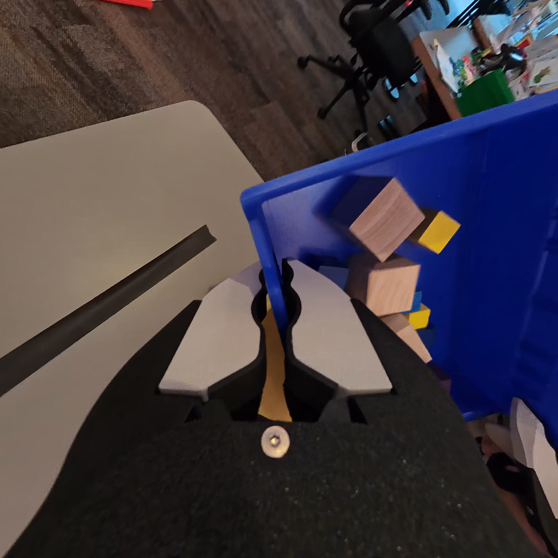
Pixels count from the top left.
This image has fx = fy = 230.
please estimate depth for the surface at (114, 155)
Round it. 27 cm
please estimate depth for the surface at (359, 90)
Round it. 167 cm
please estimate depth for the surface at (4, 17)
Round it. 81 cm
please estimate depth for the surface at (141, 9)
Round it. 110 cm
